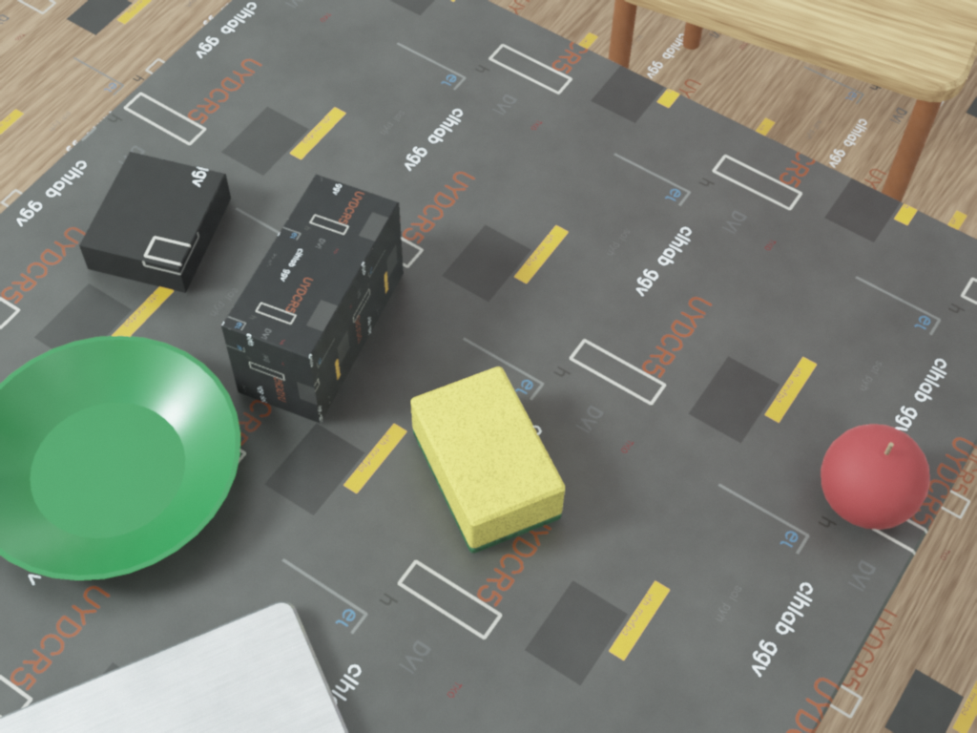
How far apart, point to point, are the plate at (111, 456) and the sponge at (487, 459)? around 22.7cm
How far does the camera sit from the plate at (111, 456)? around 86.5cm
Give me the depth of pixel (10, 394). around 86.7cm
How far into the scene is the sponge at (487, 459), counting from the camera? around 82.8cm
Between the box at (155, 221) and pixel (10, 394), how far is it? around 14.6cm
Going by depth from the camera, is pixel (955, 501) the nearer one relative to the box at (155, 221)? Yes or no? no
